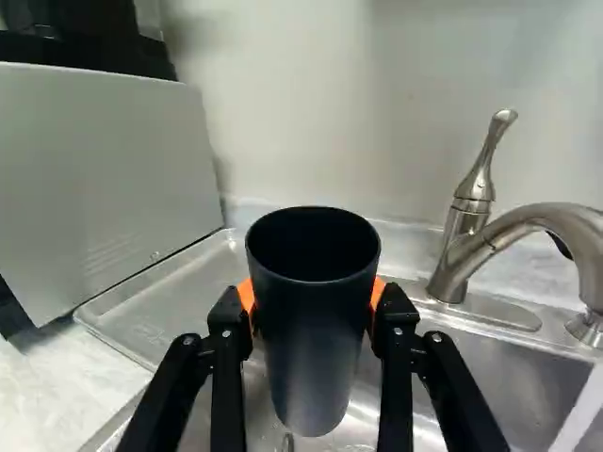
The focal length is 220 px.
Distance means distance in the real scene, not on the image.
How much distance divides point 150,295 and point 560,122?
2.214 ft

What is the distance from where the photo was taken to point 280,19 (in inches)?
14.88

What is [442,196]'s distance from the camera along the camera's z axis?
40.1 cm

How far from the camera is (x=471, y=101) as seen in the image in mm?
333

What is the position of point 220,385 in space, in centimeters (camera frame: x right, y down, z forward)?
(-3.9, 6.5, 9.7)

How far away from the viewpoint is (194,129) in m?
0.421

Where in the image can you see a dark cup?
(316, 353)

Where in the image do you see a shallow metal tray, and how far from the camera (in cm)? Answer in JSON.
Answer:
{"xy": [155, 314], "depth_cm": 32.8}

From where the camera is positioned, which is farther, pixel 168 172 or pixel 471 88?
pixel 168 172

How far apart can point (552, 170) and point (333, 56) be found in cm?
39.0

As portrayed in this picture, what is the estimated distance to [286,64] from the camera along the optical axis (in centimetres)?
40.5

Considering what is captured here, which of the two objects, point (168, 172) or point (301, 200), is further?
point (301, 200)

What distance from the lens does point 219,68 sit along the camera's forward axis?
453mm

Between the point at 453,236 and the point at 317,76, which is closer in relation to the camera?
the point at 453,236

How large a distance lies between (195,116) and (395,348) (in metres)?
0.491

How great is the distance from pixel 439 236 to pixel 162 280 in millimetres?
509

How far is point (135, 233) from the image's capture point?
1.182 feet

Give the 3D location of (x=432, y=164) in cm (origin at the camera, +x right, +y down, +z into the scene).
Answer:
(21.1, -12.7, 38.6)

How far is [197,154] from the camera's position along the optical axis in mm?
438
